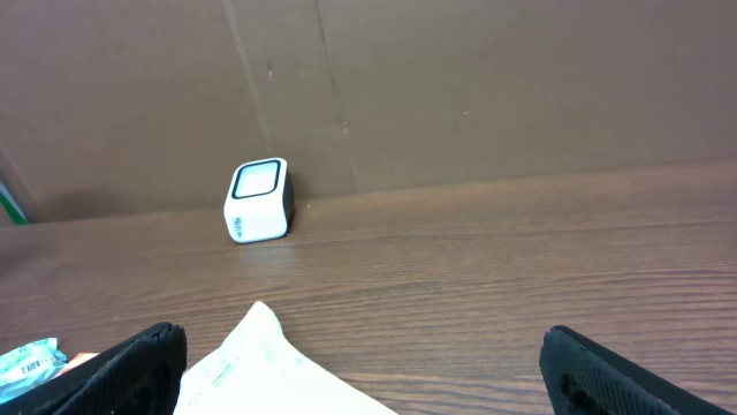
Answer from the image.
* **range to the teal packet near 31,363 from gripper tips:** 43.6 centimeters.
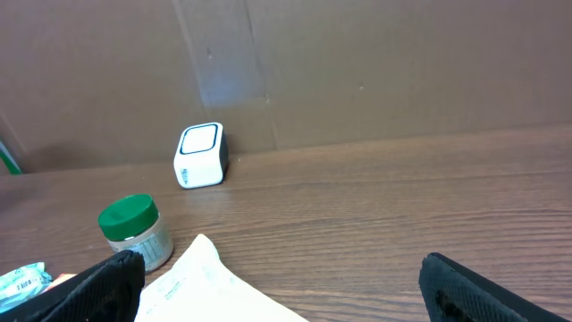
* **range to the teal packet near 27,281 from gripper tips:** 43.3 centimeters.
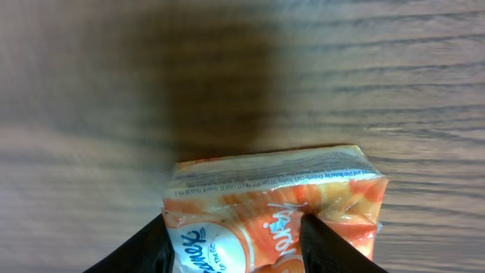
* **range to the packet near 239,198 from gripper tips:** 1.9 centimeters.
